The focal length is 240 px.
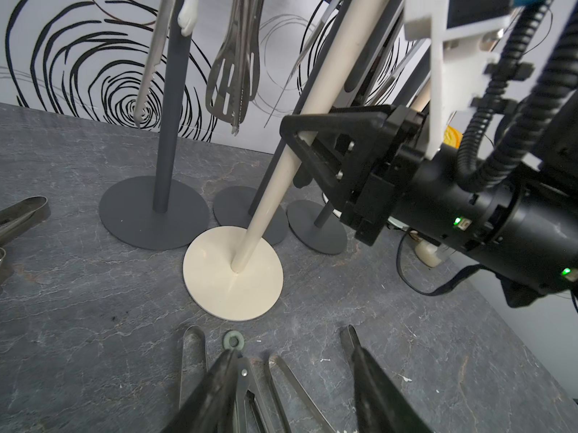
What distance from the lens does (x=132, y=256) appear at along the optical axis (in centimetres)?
29.9

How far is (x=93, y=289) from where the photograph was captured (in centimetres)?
25.7

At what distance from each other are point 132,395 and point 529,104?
1.045ft

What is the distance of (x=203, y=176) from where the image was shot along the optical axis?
0.45m

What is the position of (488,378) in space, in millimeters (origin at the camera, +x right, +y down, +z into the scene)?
(351, 266, 415)

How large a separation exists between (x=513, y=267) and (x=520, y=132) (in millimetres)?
94

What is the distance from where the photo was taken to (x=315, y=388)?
283 mm

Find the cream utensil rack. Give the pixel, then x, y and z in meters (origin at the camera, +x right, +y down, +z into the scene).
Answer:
(271, 202), at (-0.017, -0.012, 0.243)

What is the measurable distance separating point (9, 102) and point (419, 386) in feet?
2.48

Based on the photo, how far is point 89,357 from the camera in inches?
8.66

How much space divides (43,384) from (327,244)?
0.39 meters

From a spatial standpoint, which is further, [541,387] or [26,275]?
[541,387]

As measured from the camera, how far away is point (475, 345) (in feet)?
1.50

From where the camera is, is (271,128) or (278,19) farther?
(271,128)

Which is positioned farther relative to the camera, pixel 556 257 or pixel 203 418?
pixel 556 257

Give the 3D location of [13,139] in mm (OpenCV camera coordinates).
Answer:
(-375, -98, 337)

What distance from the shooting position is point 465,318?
506mm

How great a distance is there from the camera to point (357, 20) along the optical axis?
0.14m
